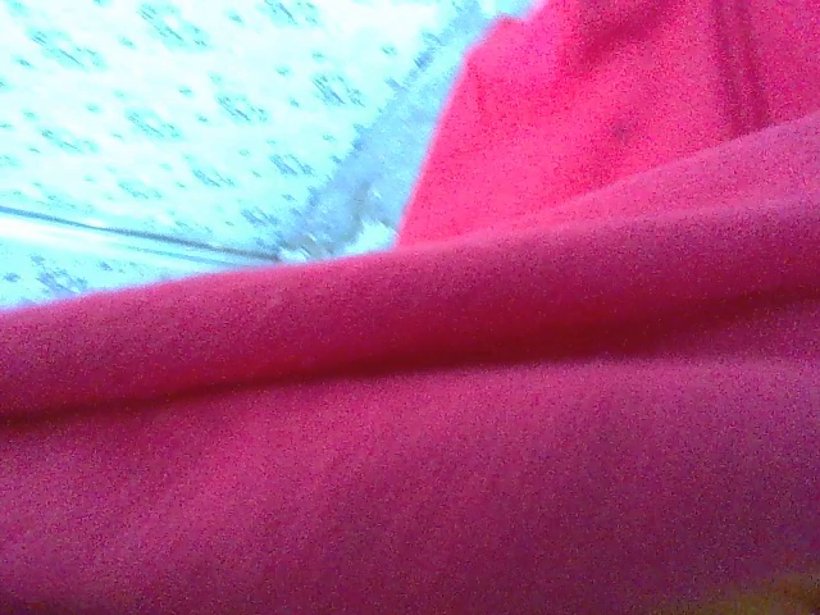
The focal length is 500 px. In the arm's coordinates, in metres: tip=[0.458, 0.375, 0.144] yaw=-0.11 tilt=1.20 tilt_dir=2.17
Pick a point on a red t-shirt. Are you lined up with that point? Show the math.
Red t-shirt: at (277, 393)
Spot straight below the gripper: (748, 485)
Offset right in the picture ≈ 0.022 m (measured in the arm's xy plane; from this camera angle, the point appears left of the landing spot)
Offset up in the picture ≈ 0.012 m
Picture right, in the arm's axes = (cos(yaw), sin(yaw)) = (cos(-0.11), sin(-0.11)) = (0.994, -0.110)
Picture up, in the arm's axes = (-sin(yaw), cos(yaw)) = (0.110, 0.994)
Move = offset right · picture right + offset up · picture up = 0.022 · (0.994, -0.110) + 0.012 · (0.110, 0.994) = (0.023, 0.010) m
New position = tip + move = (0.458, 0.375) + (0.023, 0.010) = (0.481, 0.385) m
Distance to move = √(0.023² + 0.010²) = 0.025 m
Lined up (within 0.02 m)? 0.025 ≥ 0.02, so no
